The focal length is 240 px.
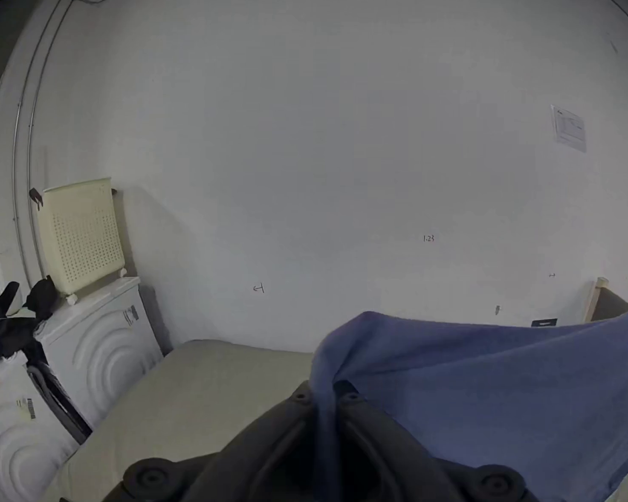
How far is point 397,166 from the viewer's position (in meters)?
0.74

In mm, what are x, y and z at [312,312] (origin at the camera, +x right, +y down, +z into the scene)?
(-8, 238, 922)

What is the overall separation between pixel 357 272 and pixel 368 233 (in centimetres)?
14.5

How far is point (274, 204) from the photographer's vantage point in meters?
0.85

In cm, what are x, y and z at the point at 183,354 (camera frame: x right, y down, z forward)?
(-59.1, 44.2, 91.3)

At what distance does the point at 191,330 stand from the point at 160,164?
814mm

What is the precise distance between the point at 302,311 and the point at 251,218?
0.41 metres

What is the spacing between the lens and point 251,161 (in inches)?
32.76

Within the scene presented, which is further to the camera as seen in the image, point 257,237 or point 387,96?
point 257,237

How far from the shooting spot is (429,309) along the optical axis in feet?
2.71

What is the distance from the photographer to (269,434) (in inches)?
2.44

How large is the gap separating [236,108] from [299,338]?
0.95 m

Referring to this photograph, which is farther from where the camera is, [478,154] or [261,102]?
[261,102]

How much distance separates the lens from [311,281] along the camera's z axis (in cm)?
89.3

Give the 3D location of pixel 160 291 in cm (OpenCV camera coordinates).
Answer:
(-78.6, 18.3, 107.1)

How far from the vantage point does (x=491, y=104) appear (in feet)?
1.98

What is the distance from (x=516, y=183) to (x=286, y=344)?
1.12m

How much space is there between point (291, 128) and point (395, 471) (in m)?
0.89

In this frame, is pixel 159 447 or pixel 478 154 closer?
pixel 159 447

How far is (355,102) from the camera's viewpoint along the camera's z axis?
71.5 centimetres

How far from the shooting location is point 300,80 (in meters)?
0.73
